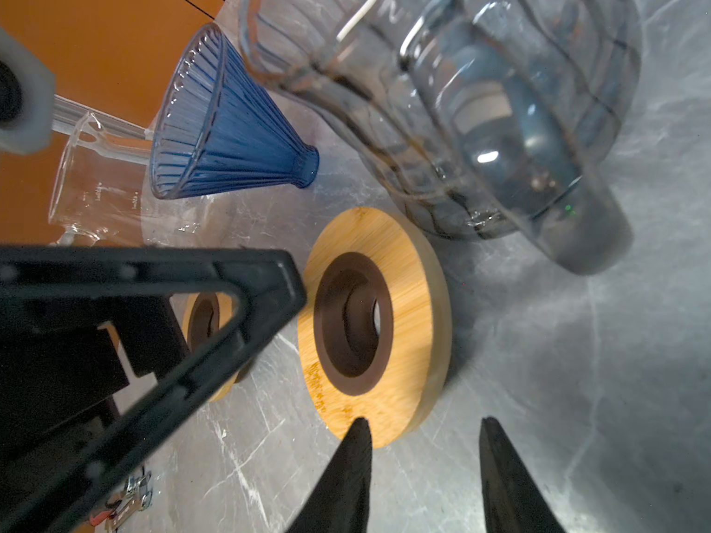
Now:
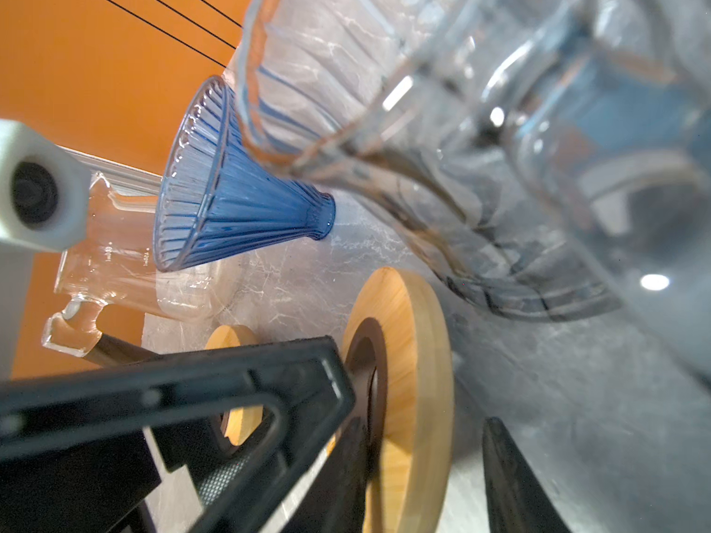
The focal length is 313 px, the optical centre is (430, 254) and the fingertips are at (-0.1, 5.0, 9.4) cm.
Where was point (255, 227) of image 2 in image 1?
[246, 166]
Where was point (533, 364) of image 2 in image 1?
[471, 282]
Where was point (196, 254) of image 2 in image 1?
[193, 183]
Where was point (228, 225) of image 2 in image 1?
[222, 160]
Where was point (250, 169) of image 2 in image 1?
[243, 112]
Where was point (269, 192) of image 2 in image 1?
[258, 136]
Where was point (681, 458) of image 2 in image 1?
[564, 339]
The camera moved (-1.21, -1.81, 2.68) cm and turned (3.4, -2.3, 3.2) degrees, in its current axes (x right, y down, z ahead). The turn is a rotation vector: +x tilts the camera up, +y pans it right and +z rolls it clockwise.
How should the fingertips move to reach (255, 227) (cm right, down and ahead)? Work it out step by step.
In image 1: (246, 166)
Lens distortion: small, but non-square pixels can throw off triangulation
Depth ≈ 15.8 cm
Right of the camera = (x - centre x) · depth / focal length = (255 - 430) · 15.8 / 313 = -8.8 cm
Down from the camera = (y - centre y) · depth / focal length = (227 - 254) · 15.8 / 313 = -1.4 cm
From the fingertips = (right, down, depth) - fingertips = (-8.8, -1.4, 15.8) - (-0.1, 5.0, 9.4) = (-8.7, -6.4, 6.4) cm
Would closing now pinch that exact spot? no
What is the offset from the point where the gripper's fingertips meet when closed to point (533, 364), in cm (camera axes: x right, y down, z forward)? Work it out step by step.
In image 1: (471, 282)
Lens distortion: small
With the camera's turn undone = (471, 282) rotated by (-3.4, 2.3, -3.2) degrees = (486, 298)
Shift in y = 298 - 364 = -66 px
Pixels from centre = 298 - 254 = 44 px
Depth = (focal length · move down - pixels from centre · move ahead) / shift = (313 · (-1.81) - 44 · 2.68) / (-66) = (-566.53 - 117.92) / (-66) = -684.45 / (-66) = 10.4 cm
Right of the camera ≈ 3.4 cm
Down from the camera ≈ 3.4 cm
From the fingertips = (right, down, depth) - fingertips = (3.4, 3.4, 10.4) - (-0.1, 5.0, 9.4) = (3.5, -1.6, 1.0) cm
Would closing now pinch that exact spot? no
